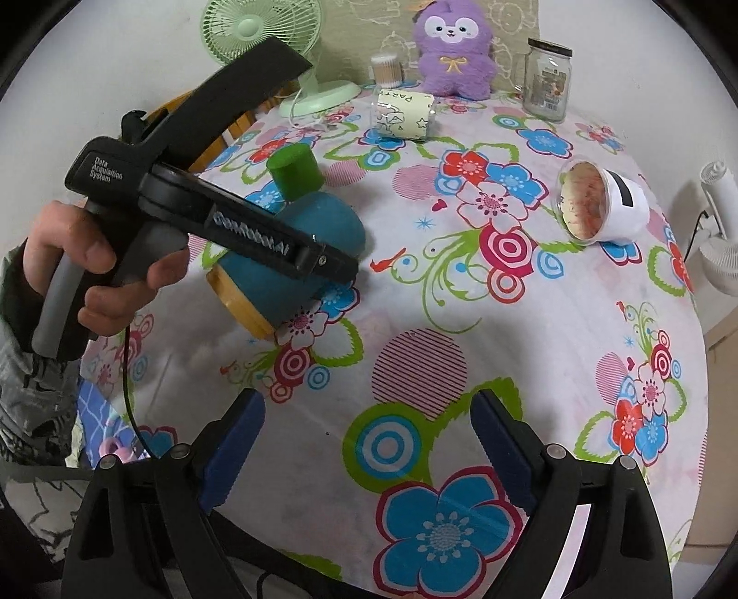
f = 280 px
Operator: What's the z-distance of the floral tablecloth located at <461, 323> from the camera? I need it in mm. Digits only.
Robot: 180
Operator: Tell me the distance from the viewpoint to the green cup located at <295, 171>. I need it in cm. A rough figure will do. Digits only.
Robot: 25
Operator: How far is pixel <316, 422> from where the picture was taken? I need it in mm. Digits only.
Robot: 166
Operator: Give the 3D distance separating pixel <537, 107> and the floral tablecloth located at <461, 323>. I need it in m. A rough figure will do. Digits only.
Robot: 0.41
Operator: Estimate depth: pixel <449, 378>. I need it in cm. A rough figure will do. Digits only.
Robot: 16
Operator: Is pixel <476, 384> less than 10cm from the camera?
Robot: no
